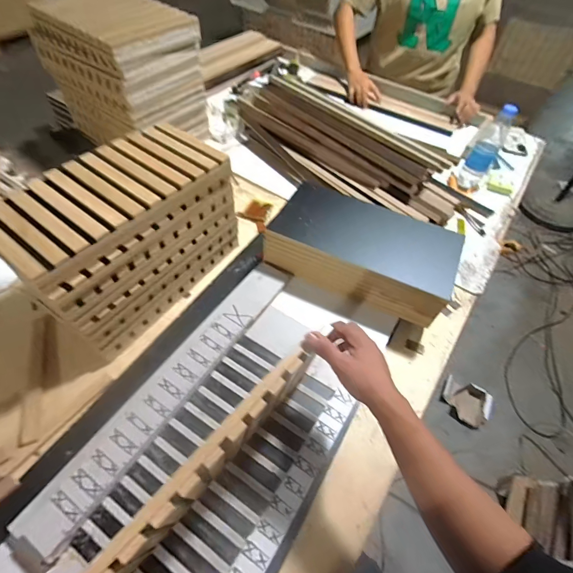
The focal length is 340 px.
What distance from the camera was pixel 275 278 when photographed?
0.701m

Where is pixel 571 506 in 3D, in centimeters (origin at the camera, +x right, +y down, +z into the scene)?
(79.4, 61.1, 96.0)

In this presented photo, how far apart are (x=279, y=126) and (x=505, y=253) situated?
5.223 ft

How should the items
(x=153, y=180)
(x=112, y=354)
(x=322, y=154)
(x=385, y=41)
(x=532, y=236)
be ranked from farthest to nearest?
(x=532, y=236), (x=385, y=41), (x=322, y=154), (x=112, y=354), (x=153, y=180)

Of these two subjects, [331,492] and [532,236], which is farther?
[532,236]

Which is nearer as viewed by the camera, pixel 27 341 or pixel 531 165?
pixel 27 341

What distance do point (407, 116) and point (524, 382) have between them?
4.002 ft

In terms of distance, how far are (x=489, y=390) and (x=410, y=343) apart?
3.519ft

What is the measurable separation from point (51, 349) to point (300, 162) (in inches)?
28.68

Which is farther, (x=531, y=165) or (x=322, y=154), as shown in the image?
(x=531, y=165)

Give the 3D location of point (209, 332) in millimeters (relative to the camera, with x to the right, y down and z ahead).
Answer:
(-135, 81, 602)

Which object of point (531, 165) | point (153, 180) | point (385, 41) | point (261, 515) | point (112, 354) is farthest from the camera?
point (385, 41)

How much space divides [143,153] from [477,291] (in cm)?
73.0

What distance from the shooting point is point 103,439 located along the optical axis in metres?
0.486

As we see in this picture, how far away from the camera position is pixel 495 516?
0.337 metres

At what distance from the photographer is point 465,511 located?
1.114 ft

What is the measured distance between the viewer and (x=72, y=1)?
0.799 meters

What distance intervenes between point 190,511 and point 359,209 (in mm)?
571

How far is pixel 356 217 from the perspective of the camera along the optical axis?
2.234ft

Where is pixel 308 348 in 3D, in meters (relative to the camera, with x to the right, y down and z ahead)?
(0.027, 0.074, 0.411)

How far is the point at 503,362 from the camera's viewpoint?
1.530 m

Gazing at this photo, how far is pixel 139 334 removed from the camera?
0.644 meters

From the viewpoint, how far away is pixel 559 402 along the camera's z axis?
1452mm
